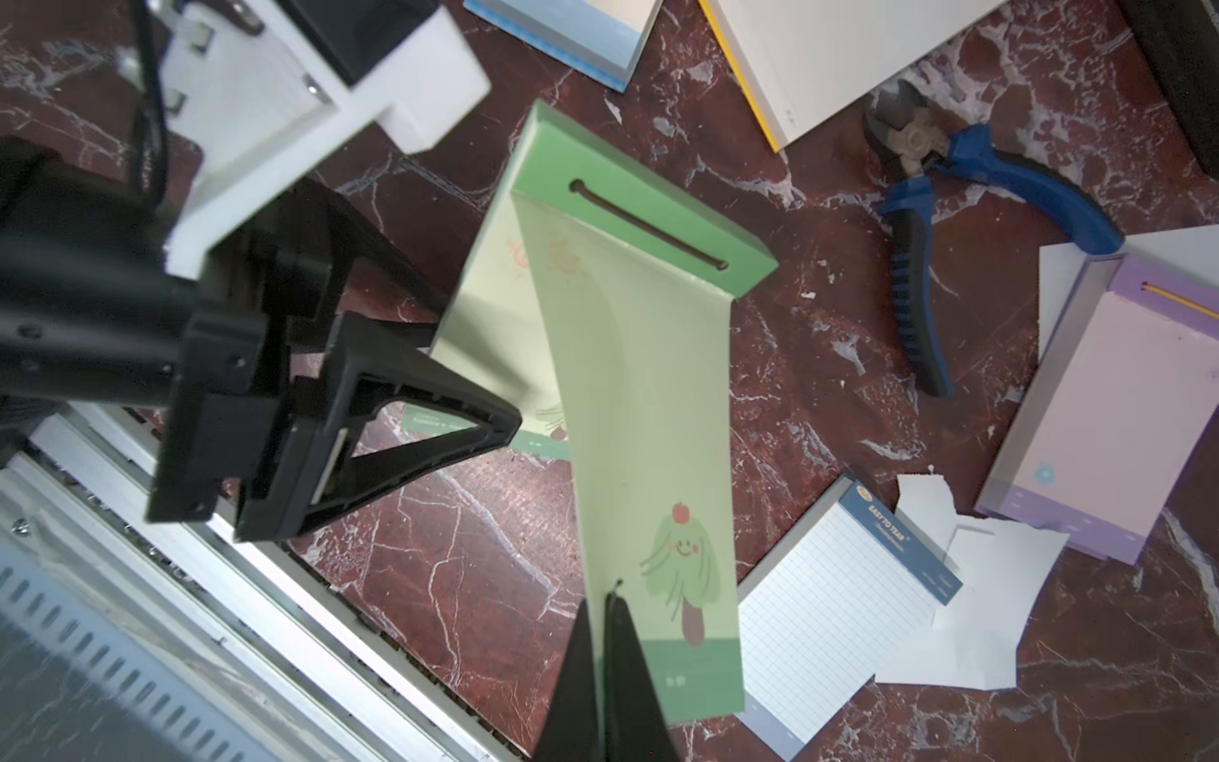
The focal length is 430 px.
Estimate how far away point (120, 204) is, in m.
0.11
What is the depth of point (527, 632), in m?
0.26
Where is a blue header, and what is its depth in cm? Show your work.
Position in the image: (873, 517)
Opposite edges: (847, 490), (954, 595)
Size in the image = √((954 - 847)² + (595 - 490)²) = 150 px
True size ≈ 9.1 cm
Depth = focal length × true size / size in the image = 430 × 9.1 / 150 = 26.1 cm
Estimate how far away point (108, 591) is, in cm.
24.8
